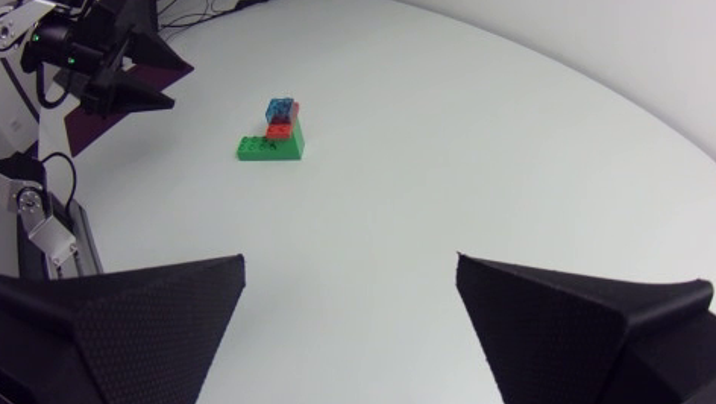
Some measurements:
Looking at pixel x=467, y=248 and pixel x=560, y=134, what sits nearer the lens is pixel x=467, y=248.
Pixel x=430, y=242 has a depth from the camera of 0.388 meters.
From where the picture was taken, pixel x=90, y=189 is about 0.487 meters away.
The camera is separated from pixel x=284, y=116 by 0.427 meters.
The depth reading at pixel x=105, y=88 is 0.259 meters.
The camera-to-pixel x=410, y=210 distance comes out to 0.415 meters.
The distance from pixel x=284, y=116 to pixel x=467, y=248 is 0.278 meters.
